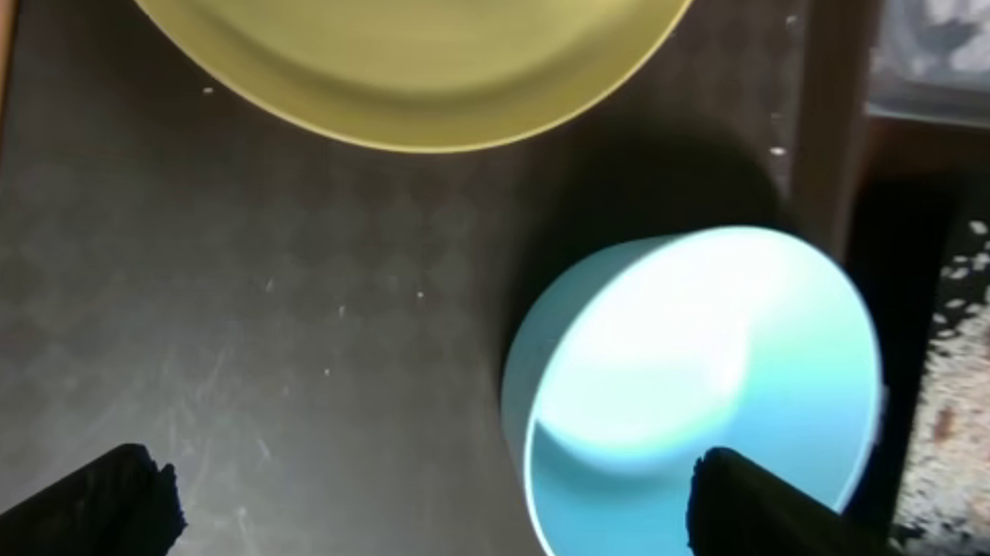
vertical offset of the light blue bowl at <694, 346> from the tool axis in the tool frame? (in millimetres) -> You'd move 62 mm down.
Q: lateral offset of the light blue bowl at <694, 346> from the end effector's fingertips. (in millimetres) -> 100 mm to the right or so.
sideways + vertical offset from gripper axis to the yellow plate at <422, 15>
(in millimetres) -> Move 2 mm to the right and 49 mm up.
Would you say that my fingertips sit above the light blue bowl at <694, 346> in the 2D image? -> No.
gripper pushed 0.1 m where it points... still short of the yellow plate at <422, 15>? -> yes
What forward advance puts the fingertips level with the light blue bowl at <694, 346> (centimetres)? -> Close to 12.7 cm.
